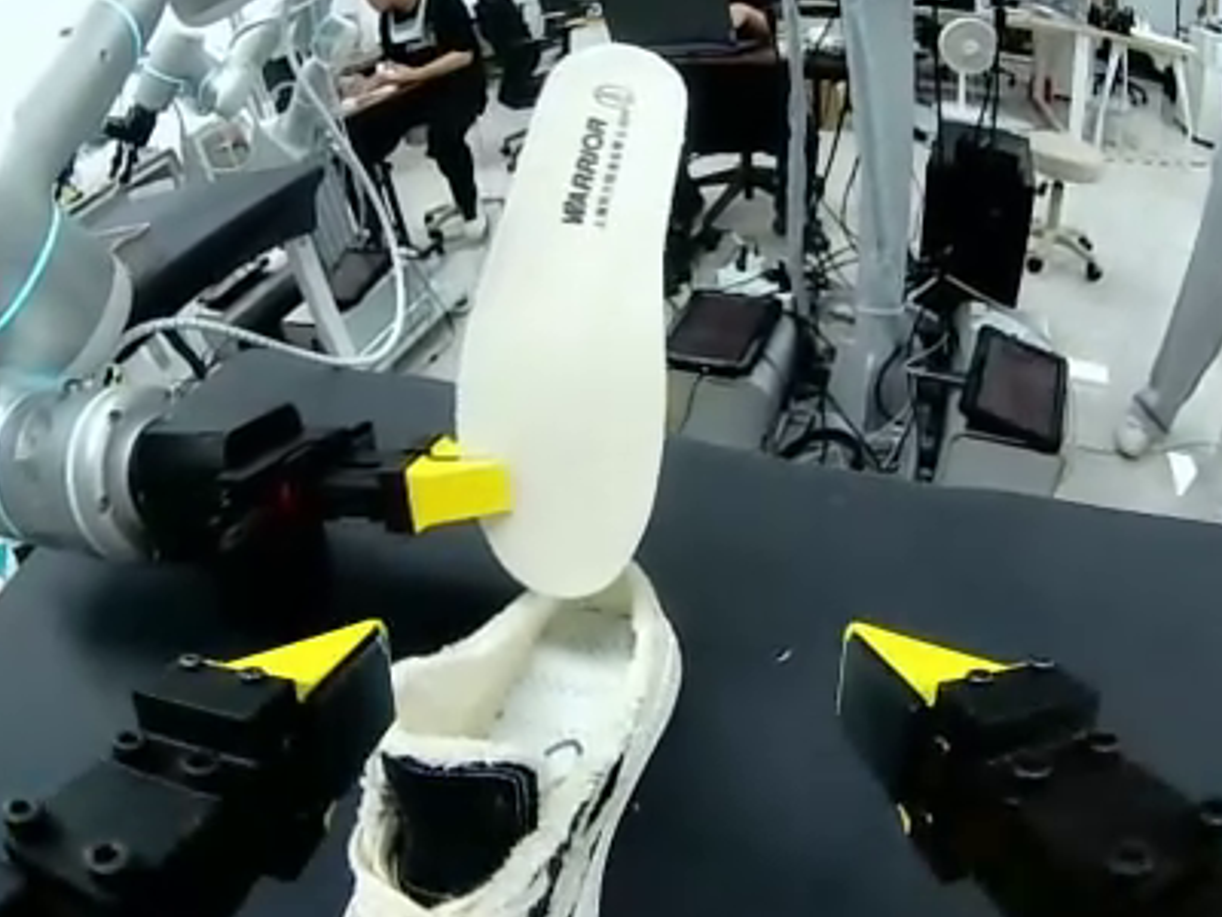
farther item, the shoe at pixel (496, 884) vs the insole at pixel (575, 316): the insole
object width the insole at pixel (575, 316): 3.0 inches
